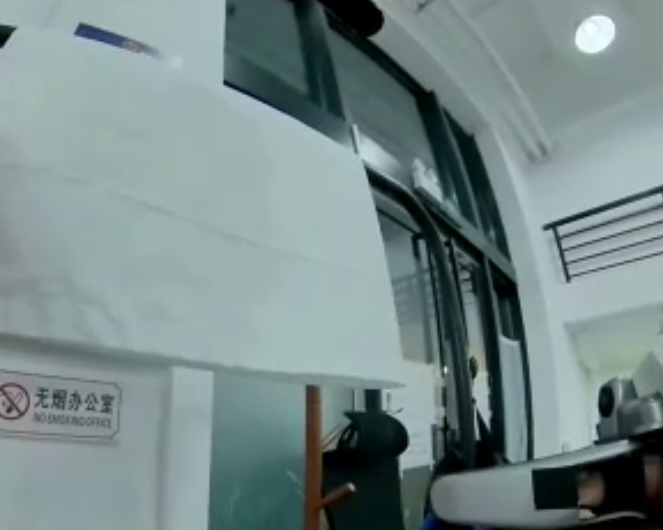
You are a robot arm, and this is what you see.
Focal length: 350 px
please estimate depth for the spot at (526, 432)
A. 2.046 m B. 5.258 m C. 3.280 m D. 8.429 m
C. 3.280 m
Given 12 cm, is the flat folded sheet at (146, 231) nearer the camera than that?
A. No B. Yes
A. No
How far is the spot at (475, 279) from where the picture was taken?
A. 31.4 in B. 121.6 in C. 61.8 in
B. 121.6 in
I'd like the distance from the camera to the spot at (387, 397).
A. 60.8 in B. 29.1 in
A. 60.8 in
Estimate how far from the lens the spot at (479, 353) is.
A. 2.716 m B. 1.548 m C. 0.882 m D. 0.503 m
A. 2.716 m
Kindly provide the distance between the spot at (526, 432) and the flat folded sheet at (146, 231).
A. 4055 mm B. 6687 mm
A. 4055 mm
